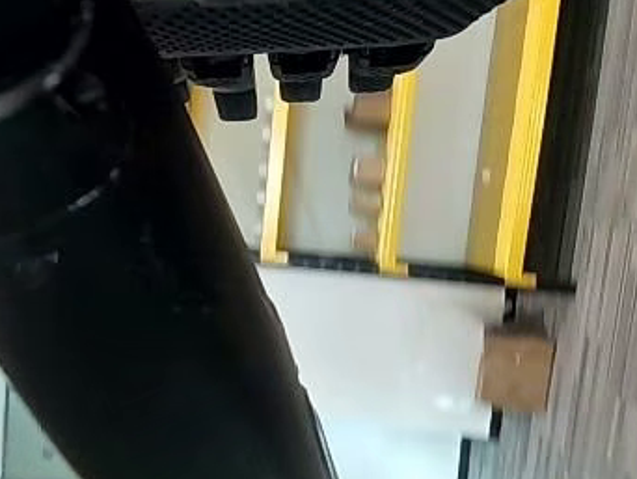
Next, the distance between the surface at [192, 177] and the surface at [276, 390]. 0.030 meters
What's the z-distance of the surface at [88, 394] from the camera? 0.061 meters
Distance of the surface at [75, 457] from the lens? 0.066 meters
